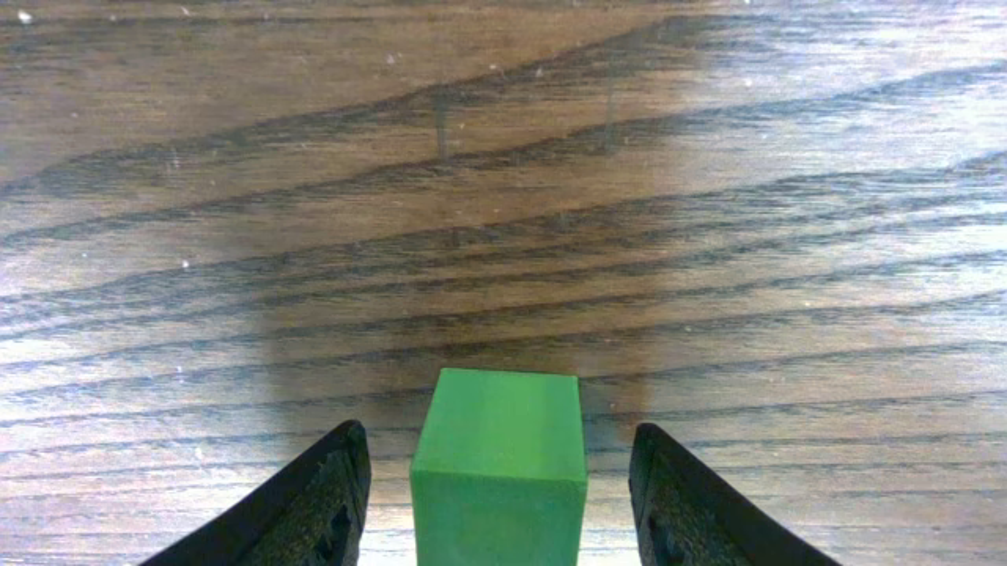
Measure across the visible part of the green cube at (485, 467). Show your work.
Actual span ≈ 2.6 cm
Opposite edges: (411, 467), (586, 467)
Span in the image = 586 − 411 = 175 px
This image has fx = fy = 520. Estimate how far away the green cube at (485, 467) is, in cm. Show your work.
Depth = focal length × actual span / span in the image = 520 × 2.6 / 175 = 7.7 cm
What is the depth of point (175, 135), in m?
0.08
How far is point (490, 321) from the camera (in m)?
0.09
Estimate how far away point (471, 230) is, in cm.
8.6
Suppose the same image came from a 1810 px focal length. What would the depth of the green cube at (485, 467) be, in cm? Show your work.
Depth = focal length × actual span / span in the image = 1810 × 2.6 / 175 = 26.9 cm
